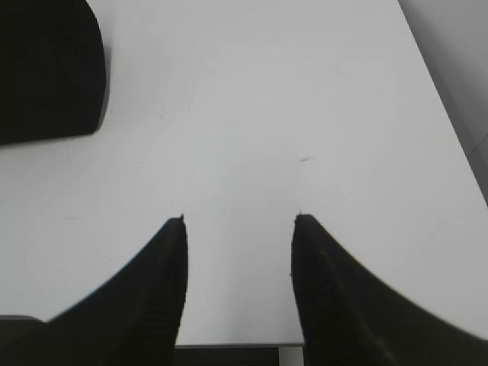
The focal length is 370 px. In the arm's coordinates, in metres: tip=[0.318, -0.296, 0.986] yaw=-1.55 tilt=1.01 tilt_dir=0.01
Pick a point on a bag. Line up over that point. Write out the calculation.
Bag: pixel (46, 69)
Spot straight below the gripper: (236, 349)
Error right in the picture: about -0.170 m
Error up in the picture: about 0.224 m
Picture right, in the arm's axes = (cos(yaw), sin(yaw)) = (cos(-1.55), sin(-1.55)) = (0.021, -1.000)
Picture up, in the arm's axes = (-sin(yaw), cos(yaw)) = (1.000, 0.021)
Move = error right * picture right + error up * picture up = -0.170 * (0.021, -1.000) + 0.224 * (1.000, 0.021) = (0.220, 0.175) m
Goal = tip + move = (0.318, -0.296) + (0.220, 0.175) = (0.538, -0.121) m
Length of the move = sqrt(0.220^2 + 0.175^2) = 0.281 m
Lined up before moving (within 0.02 m)? 0.281 >= 0.02, so no
